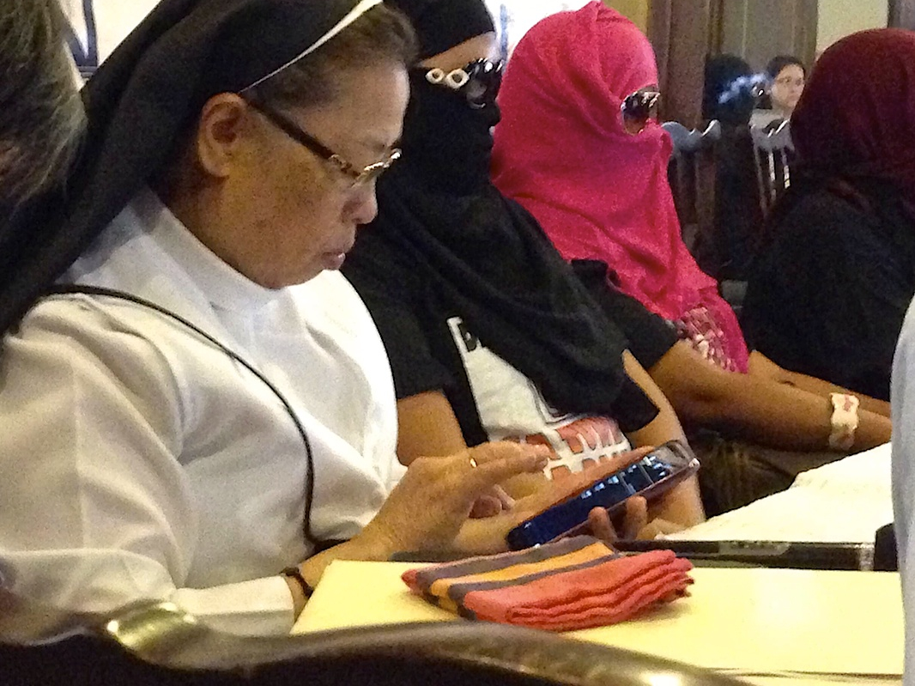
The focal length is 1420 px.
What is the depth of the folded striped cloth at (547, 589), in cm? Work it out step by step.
Endpoints: (438, 606), (691, 564)
True span: about 19.3 cm
Apparent span = sqrt((691 - 438)^2 + (606 - 564)^2) = 256 px
Depth = focal length * true span / apparent span = 1420 * 19.3 / 256 = 107.1 cm
